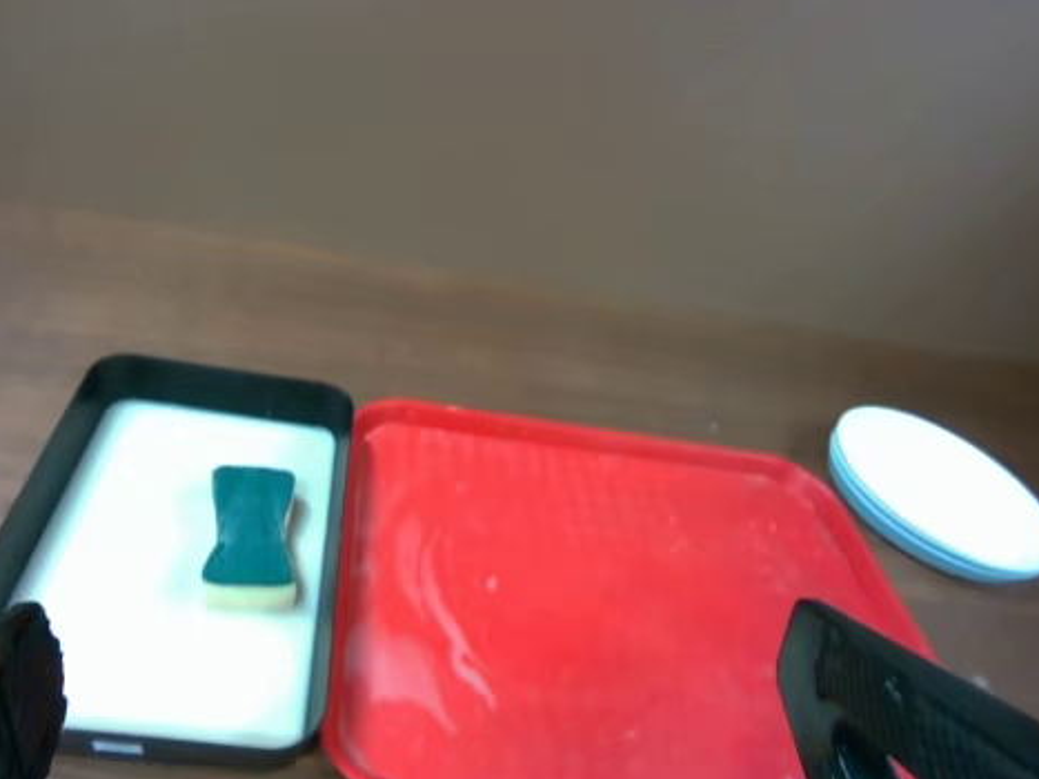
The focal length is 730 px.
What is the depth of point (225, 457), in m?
0.508
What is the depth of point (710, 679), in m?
0.450
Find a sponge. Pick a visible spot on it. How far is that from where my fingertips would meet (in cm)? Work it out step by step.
Where the fingertips would meet: at (414, 640), depth ≈ 9.5 cm
Sponge: at (250, 535), depth ≈ 43.1 cm
Forward = object depth − fingertip depth = 43.1 − 9.5 = 33.6 cm
Right of the fingertips ≈ -10.1 cm
Down from the fingertips ≈ 5.6 cm
Total distance = √(forward² + right² + down²) = √(33.6² + (-10.1)² + 5.6²) = 35.5 cm
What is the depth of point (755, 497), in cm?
59.3
